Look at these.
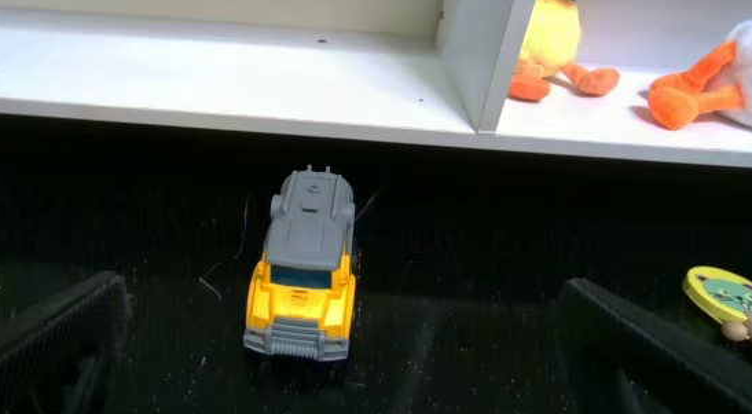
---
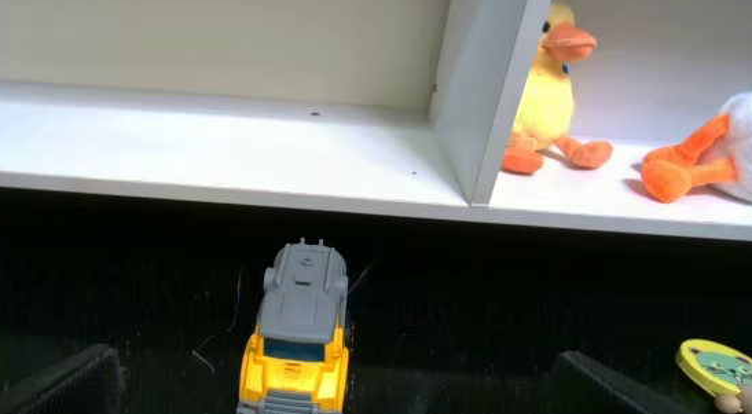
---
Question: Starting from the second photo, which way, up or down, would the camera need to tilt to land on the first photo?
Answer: down

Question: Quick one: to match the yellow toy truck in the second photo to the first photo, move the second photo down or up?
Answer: up

